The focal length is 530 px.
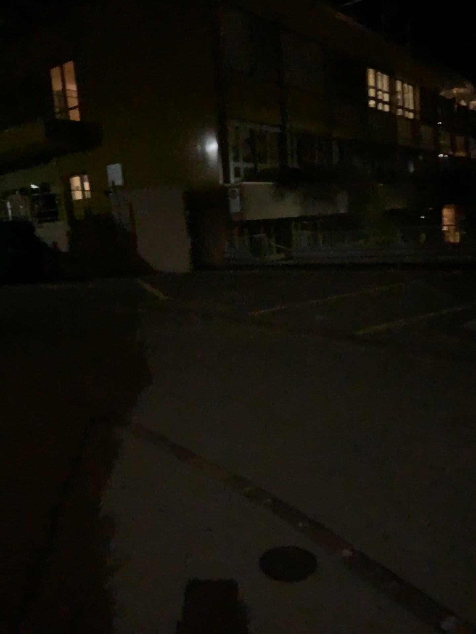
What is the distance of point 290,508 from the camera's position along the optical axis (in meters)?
2.92

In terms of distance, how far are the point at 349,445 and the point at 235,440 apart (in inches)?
32.2

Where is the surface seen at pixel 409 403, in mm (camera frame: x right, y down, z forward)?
(1439, 784, 4422)

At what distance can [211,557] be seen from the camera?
250 centimetres

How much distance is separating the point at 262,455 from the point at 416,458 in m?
1.00

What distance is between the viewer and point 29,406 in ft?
15.8

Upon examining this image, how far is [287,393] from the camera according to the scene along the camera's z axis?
4844 millimetres

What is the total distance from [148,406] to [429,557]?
9.37 feet

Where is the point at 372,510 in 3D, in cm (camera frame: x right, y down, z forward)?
(72, 107, 284)

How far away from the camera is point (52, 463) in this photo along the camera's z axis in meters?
3.65

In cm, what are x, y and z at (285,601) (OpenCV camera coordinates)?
(20, 122, 220)

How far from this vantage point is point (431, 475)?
3.19m

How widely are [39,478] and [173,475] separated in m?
0.88

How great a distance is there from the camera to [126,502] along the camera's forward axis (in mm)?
3055

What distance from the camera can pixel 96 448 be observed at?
388 centimetres

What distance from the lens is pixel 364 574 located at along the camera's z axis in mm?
2334
